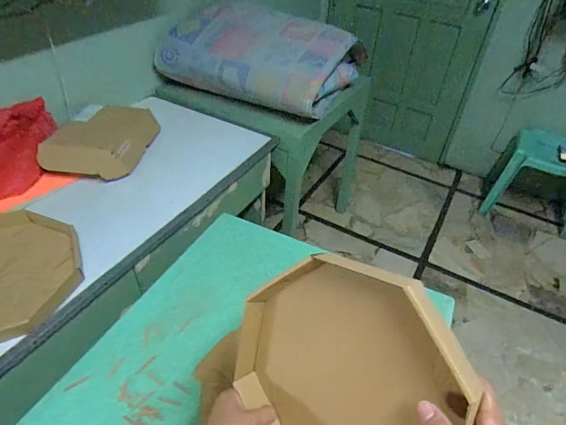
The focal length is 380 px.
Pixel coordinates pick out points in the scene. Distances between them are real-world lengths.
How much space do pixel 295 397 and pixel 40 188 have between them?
0.88 m

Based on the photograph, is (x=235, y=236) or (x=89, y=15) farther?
(x=89, y=15)

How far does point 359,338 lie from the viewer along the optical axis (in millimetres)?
411

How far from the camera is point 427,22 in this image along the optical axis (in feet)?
7.43

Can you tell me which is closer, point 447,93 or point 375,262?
point 375,262

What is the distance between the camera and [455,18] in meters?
2.17

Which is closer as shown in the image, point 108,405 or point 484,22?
point 108,405

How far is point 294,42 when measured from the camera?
1289mm

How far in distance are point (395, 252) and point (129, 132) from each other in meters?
1.30

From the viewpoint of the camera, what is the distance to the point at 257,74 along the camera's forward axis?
1.25 metres

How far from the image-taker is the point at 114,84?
1.32 metres

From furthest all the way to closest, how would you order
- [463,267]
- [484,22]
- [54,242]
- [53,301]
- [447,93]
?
[447,93], [484,22], [463,267], [54,242], [53,301]

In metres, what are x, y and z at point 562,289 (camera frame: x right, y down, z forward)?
(1.306, 0.363, 1.742)

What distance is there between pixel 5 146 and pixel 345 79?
1.10 m

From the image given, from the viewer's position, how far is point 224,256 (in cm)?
86.4

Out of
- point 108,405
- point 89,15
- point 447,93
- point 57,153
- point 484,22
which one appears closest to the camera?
point 108,405

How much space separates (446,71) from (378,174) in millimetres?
763

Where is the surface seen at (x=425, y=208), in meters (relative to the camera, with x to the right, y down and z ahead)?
(0.829, -0.025, 2.201)

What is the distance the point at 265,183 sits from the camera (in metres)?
1.33

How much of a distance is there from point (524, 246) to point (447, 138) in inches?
32.35

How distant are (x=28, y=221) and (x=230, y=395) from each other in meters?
0.68

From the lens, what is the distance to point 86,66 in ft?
4.00

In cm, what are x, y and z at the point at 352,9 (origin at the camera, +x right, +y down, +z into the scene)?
(43.1, -124.8, 237.5)
